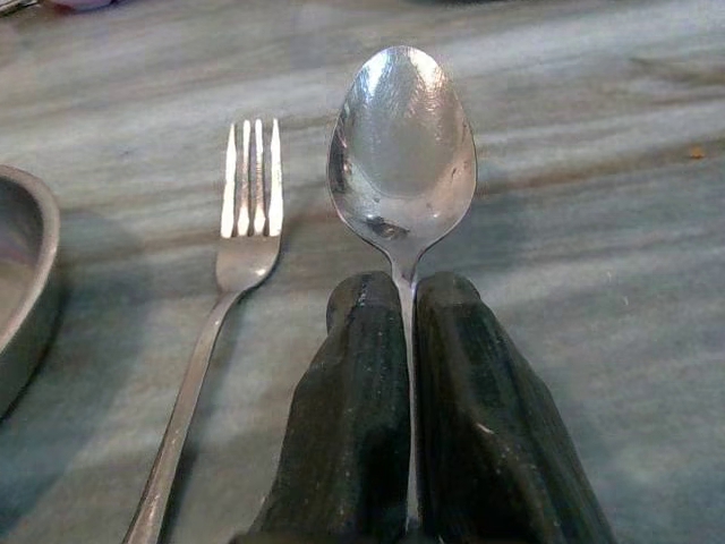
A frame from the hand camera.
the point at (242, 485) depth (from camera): 9.7 cm
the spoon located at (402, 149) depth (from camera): 12.2 cm
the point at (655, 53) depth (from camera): 19.3 cm
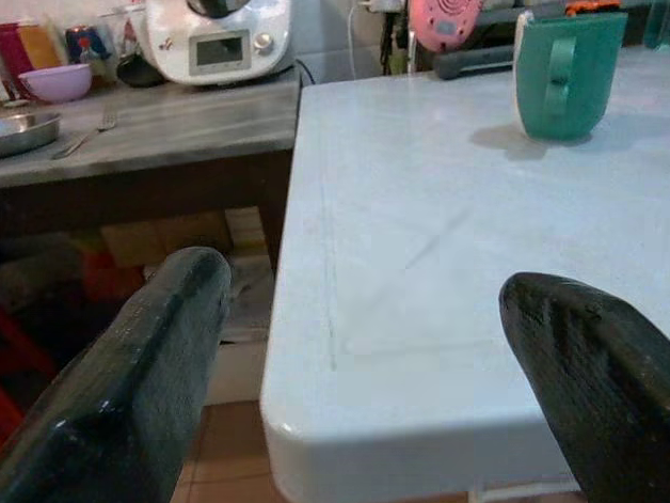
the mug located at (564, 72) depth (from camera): 31.3 cm
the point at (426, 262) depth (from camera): 23.0 cm
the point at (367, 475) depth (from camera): 15.1 cm
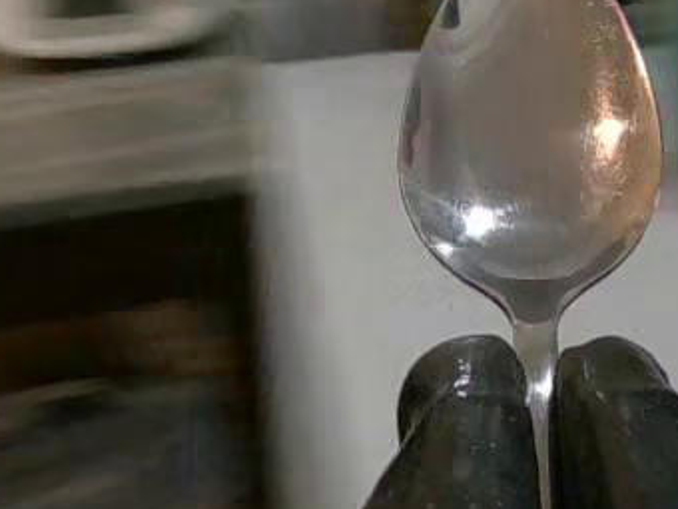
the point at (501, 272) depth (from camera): 11.5 cm
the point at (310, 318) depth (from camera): 32.0 cm
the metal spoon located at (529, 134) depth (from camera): 11.7 cm
